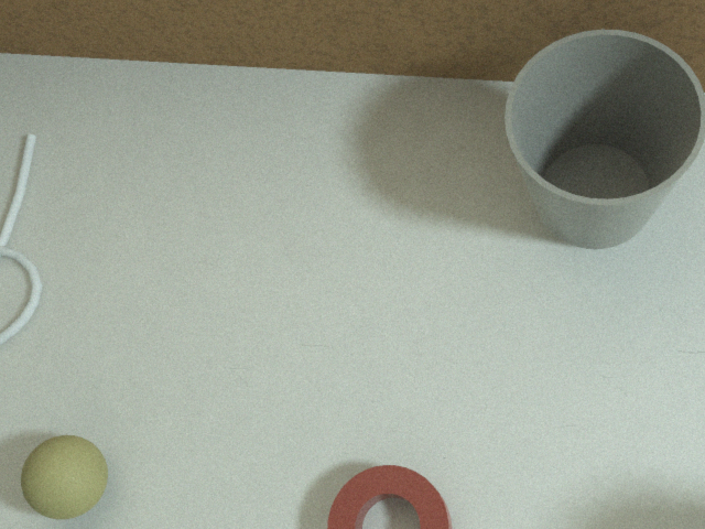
how far away is the ball seen at column 64, row 477 from the camera in this shot
Report lengths in cm. -> I'd say 47.5 centimetres.
In this picture, how far from the camera is the cup seen at column 604, row 132, in cm? -> Approximately 51.2 centimetres.
How far away does point column 675, row 30 sit from the point where this was shot, in cm? -> Estimated at 47.6 centimetres.
From this vantage point, how far off is point column 184, row 55, in cm? -> Somewhere near 58.8 centimetres.
How far into the scene is point column 575, row 45, counting from the camera, in cm? -> The camera is 45.3 centimetres from point column 575, row 45.
